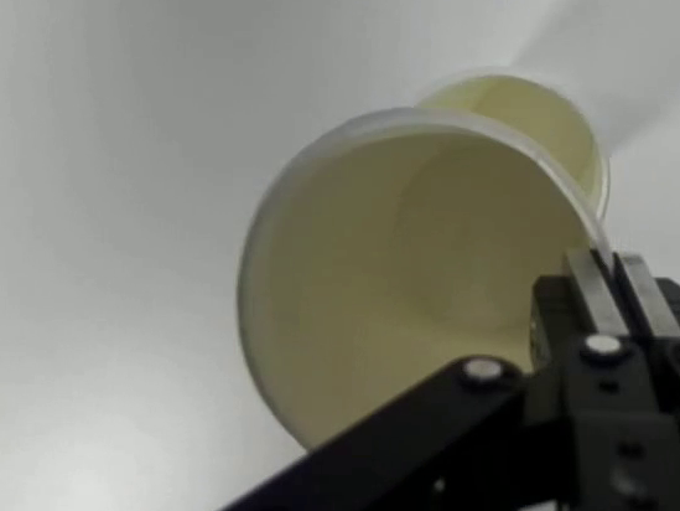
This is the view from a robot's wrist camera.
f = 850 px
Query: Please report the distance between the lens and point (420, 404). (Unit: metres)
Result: 0.114 m
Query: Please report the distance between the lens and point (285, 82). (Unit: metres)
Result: 0.398 m
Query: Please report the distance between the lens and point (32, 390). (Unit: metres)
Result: 0.510 m
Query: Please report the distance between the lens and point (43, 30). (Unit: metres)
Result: 0.434 m
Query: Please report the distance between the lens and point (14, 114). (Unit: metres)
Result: 0.456 m
